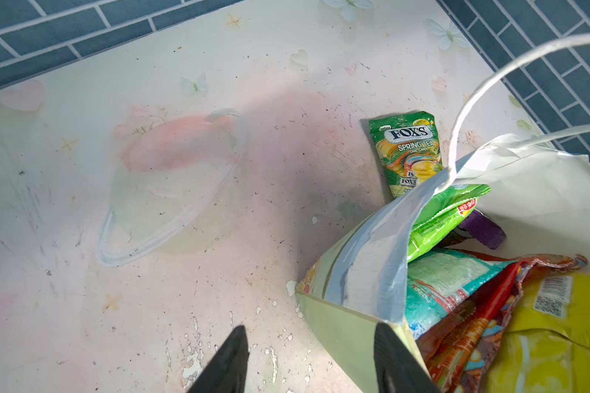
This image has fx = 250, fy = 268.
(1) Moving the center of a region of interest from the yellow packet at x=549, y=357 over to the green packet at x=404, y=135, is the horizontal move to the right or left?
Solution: Left.
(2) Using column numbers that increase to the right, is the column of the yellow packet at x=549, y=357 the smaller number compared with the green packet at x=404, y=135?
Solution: No.
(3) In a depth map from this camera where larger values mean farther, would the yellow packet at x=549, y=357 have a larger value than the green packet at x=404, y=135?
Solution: No.
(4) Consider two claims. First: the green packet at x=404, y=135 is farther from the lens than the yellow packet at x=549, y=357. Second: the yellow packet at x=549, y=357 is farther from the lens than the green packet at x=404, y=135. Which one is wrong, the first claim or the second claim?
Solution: The second claim.
